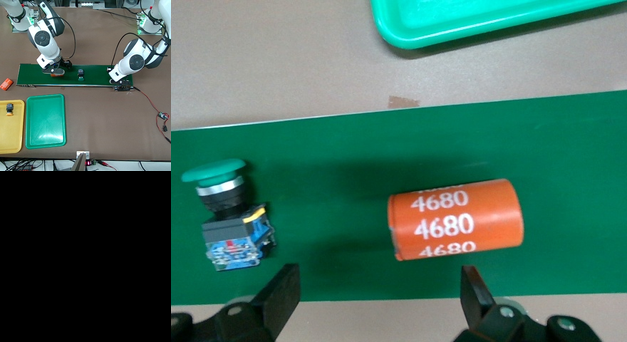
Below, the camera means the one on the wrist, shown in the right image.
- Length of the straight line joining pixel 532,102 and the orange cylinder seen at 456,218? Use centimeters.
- approx 9.4 centimeters
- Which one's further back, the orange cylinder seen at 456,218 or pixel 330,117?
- pixel 330,117
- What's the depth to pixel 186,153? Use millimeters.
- Estimated at 208 millimeters.
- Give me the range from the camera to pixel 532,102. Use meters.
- That's 0.183 meters.
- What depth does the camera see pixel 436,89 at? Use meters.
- 0.256 meters from the camera.
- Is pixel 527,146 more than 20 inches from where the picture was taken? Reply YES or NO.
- NO
